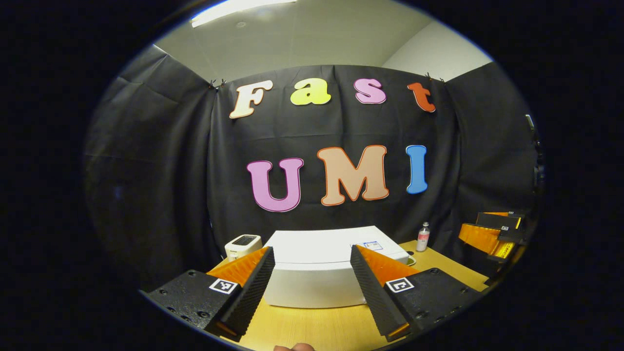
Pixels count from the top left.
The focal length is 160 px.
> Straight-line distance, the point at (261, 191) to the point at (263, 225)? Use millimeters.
Somewhere around 209 mm.
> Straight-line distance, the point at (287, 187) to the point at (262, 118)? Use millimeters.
Somewhere around 453 mm.
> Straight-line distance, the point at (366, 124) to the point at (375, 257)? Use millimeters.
Somewhere around 773 mm.
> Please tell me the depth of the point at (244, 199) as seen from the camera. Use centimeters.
Maybe 76.2 cm.
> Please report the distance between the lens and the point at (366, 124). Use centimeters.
About 73.0 cm.
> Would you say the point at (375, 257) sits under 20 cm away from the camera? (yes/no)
Yes.
